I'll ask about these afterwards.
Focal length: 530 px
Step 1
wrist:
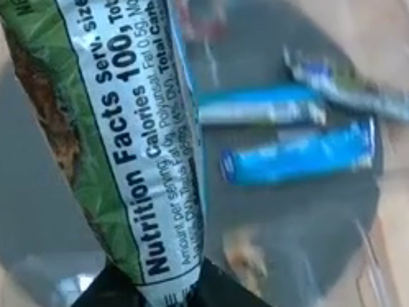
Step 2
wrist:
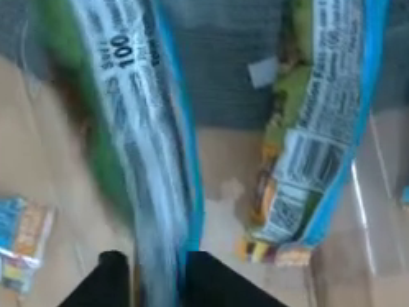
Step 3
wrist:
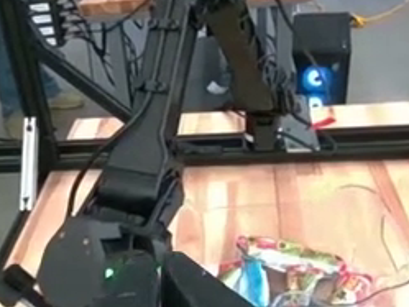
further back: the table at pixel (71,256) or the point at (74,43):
the point at (74,43)
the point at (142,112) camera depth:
51.9 cm
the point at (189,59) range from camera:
54.5 cm
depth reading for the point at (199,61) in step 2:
22.0 cm
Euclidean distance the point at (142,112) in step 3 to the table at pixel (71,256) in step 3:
16.0 cm
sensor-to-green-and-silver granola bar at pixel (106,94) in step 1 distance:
8.1 cm
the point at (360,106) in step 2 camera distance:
20.2 cm
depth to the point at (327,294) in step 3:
62.4 cm
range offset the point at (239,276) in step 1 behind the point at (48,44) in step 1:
38.4 cm
